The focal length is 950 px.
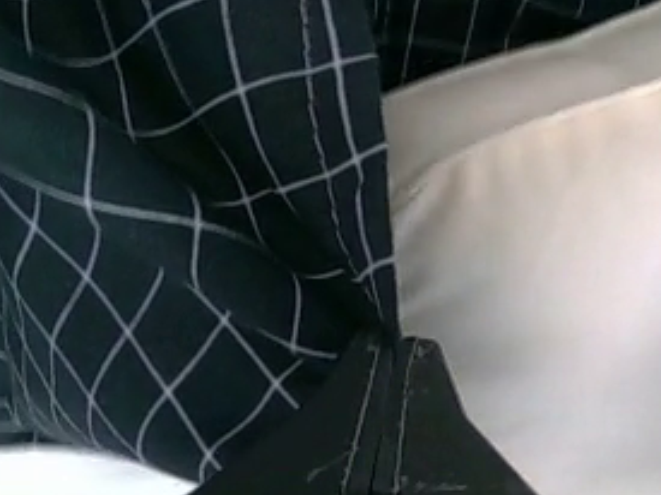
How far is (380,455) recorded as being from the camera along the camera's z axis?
3.69 inches

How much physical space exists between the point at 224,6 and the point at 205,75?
0.047 ft

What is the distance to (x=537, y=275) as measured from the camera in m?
0.210

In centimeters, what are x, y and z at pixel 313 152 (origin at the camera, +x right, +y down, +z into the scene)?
(-0.3, -1.9, 19.0)

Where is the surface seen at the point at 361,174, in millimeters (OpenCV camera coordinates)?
(7, -14, 187)

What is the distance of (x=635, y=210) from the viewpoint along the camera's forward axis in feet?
0.699

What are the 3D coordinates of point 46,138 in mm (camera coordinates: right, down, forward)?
(-57, -22, 198)

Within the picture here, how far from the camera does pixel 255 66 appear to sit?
0.190 meters

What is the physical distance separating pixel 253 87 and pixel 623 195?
87mm

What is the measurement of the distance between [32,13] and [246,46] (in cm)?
4.9

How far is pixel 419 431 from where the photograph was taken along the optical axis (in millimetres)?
100

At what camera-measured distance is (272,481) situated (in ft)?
0.286

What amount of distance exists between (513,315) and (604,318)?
0.023 meters

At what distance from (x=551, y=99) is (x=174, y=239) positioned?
90 millimetres

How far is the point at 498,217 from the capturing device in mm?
208

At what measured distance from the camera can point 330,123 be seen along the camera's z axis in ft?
0.623

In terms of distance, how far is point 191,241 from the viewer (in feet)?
0.649
